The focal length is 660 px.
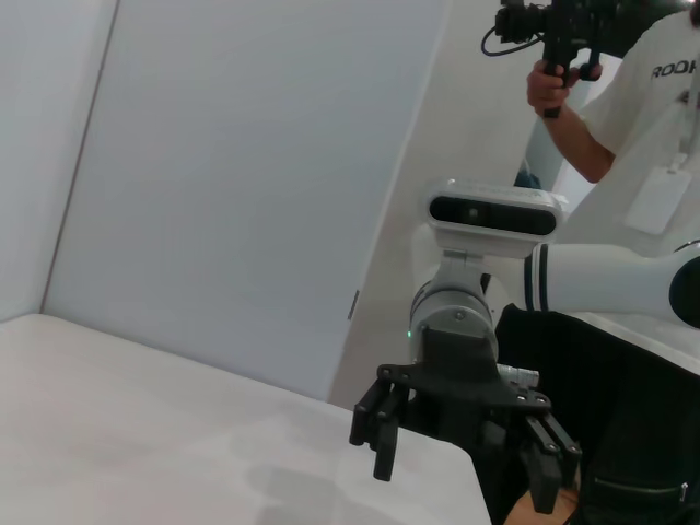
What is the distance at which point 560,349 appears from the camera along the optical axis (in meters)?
1.078

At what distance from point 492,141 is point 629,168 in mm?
798

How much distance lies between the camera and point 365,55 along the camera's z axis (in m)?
0.814

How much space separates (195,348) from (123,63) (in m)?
0.366

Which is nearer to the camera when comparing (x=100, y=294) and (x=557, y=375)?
(x=100, y=294)

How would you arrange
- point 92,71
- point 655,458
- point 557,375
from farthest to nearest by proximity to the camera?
point 557,375, point 655,458, point 92,71

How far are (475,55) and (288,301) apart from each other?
48.46 inches

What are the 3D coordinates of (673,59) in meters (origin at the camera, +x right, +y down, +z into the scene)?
(0.520, -0.326, 1.060)

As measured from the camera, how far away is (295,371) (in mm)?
869

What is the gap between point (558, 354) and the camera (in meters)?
1.081

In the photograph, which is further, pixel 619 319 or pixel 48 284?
pixel 619 319

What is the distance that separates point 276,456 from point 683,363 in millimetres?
592

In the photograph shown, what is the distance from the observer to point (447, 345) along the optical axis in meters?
0.468

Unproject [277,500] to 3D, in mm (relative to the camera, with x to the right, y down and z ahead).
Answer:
(-57, 205, 584)

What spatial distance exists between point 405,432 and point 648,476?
1.230 ft

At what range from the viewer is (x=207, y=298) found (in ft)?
2.810

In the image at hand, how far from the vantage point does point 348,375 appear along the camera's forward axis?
1756 millimetres

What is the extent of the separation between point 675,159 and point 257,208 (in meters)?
0.620

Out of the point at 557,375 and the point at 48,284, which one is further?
the point at 557,375

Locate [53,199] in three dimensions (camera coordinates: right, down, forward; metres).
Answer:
(-0.349, -0.080, 0.810)

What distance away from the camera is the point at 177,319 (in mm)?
860

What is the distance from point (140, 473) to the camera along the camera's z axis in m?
0.561

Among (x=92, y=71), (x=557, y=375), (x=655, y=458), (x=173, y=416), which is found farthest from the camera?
(x=557, y=375)
